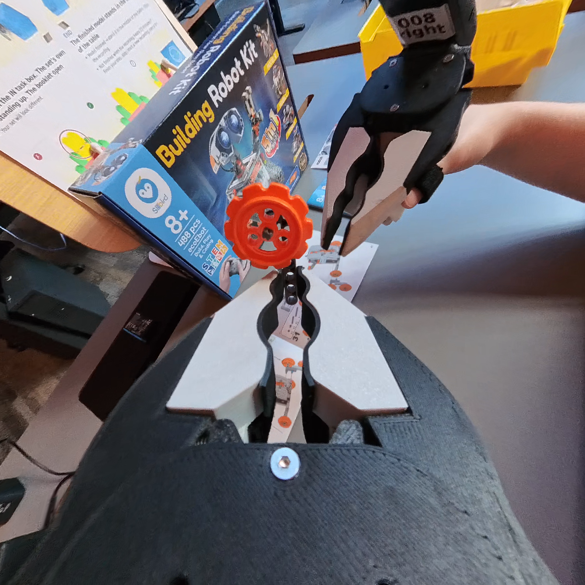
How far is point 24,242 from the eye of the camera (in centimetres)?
231.9

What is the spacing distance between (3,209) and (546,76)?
1748 millimetres

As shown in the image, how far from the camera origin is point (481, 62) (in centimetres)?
40.3

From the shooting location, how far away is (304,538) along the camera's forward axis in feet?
0.13

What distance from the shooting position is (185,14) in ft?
4.93

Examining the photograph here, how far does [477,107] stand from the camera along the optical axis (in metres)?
0.21

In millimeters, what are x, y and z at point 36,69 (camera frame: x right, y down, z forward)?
(-264, -230, 253)

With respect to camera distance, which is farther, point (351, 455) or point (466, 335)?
point (466, 335)

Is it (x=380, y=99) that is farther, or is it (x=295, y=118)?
(x=295, y=118)

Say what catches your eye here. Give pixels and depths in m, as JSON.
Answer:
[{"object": "instruction sheet", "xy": [345, 269], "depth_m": 0.358}, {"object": "yellow bin", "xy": [506, 41], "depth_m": 0.370}, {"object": "grey table", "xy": [474, 316], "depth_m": 0.280}, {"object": "blue kit box", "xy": [202, 152], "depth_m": 0.279}, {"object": "orange gear", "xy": [268, 225], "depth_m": 0.110}]

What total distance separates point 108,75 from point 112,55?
0.03m

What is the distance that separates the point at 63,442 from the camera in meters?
0.38

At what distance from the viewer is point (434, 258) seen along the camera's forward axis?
325 millimetres

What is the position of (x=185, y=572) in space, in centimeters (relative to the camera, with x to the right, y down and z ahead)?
(-1.7, 4.3, 3.8)

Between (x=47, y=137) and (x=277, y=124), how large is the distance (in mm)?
277

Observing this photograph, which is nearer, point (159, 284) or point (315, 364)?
point (315, 364)

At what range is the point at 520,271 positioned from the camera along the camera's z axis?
0.29m

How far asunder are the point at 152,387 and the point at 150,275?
489 millimetres
